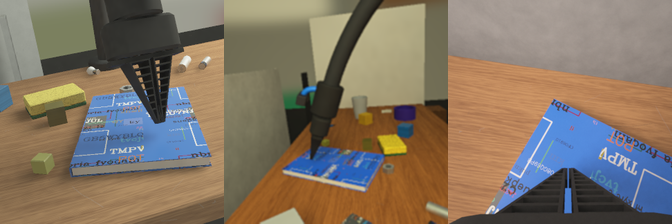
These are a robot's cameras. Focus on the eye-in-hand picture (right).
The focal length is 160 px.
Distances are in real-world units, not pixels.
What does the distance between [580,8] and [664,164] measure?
375 millimetres

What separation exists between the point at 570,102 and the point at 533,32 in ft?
1.197

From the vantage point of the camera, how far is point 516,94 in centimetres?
20.0

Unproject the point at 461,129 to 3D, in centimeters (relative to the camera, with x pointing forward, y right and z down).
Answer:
(18.5, -11.0, 2.0)

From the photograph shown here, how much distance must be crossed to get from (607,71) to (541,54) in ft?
0.813

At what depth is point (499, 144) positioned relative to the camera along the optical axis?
0.589 ft

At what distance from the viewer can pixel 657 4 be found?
32.9 cm

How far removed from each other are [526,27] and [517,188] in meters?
0.440

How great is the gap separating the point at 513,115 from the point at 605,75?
1.657 feet

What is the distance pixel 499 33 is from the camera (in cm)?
49.8

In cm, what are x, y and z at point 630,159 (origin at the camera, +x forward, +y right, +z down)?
(16.0, 7.4, 5.0)

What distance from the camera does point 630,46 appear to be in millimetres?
453

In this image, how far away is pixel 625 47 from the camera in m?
0.458

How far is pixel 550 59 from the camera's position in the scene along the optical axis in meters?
0.575

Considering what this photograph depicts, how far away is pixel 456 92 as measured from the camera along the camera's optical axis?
7.90 inches

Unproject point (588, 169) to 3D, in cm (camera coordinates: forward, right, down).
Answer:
(15.7, 2.9, 5.8)

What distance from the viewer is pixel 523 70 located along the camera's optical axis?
0.211 m
